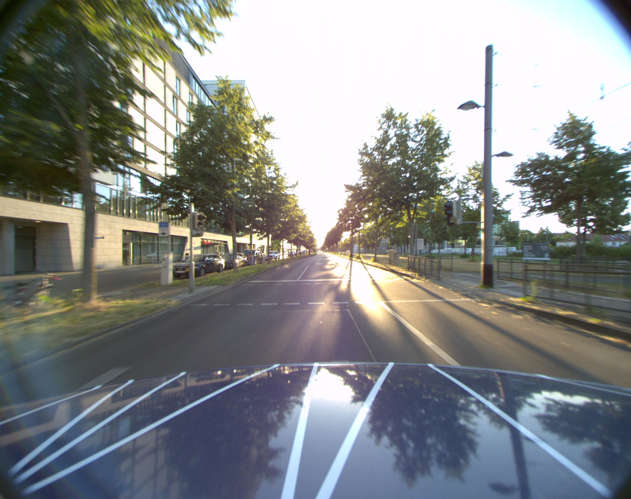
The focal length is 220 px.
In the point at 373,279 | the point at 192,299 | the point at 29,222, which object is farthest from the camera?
the point at 29,222

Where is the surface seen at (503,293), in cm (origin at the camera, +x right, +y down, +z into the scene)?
(661, 148, 785)

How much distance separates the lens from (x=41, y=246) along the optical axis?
16.7m

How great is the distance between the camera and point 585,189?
1310 centimetres

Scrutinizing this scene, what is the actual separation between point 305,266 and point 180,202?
14.0 m

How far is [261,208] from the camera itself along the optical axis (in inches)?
856

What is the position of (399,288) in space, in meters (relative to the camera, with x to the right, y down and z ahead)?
(3.51, 1.55, 9.42)

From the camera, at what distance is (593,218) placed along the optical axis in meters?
24.4

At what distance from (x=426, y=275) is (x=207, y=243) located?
34577mm

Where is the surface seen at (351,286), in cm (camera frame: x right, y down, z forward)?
(160, 158, 1024)

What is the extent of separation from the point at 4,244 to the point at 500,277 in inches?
1203

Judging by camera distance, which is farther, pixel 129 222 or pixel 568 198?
pixel 129 222

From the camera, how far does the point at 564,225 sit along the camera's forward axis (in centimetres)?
2398

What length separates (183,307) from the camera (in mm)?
7000

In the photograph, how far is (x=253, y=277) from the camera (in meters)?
14.3

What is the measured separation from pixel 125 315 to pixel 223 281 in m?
6.38

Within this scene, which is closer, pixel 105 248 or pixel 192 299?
pixel 192 299

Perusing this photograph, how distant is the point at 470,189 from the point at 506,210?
4037 mm

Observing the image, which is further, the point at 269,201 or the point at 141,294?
the point at 269,201

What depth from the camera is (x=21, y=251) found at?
16816 mm

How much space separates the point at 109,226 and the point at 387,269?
79.0 ft

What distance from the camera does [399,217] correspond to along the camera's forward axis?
16.1m

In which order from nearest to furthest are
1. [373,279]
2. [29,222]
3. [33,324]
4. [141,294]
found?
1. [33,324]
2. [141,294]
3. [373,279]
4. [29,222]
